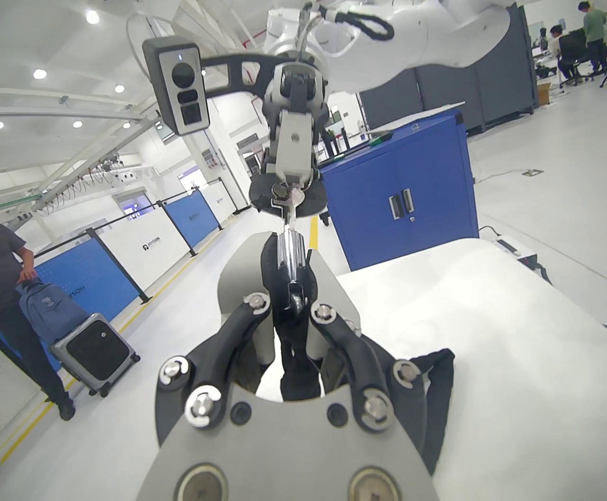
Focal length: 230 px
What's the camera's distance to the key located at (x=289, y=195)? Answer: The camera is 15.3 cm from the key located at (x=289, y=195).
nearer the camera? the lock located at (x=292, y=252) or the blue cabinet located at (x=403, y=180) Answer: I'd say the lock.
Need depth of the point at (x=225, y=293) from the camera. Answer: The depth is 9.3 cm.
